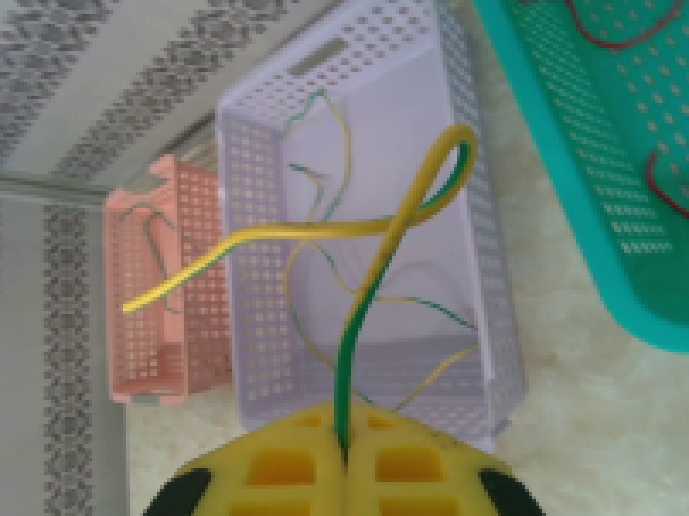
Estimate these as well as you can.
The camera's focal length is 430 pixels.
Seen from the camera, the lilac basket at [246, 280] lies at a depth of 43.1 centimetres.
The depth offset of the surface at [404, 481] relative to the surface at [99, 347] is -73.1 centimetres.
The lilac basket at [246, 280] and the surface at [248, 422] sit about 13.7 centimetres from each other.
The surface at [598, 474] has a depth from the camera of 28.0 centimetres.
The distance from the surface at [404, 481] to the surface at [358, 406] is 2.7 centimetres.
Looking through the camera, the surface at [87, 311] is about 78.8 centimetres away.
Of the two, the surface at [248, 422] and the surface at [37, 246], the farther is the surface at [37, 246].
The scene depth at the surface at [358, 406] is 8.6 centimetres.
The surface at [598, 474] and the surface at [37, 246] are 87.5 centimetres apart.
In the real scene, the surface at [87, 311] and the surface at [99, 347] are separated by 7.0 centimetres, point to point.
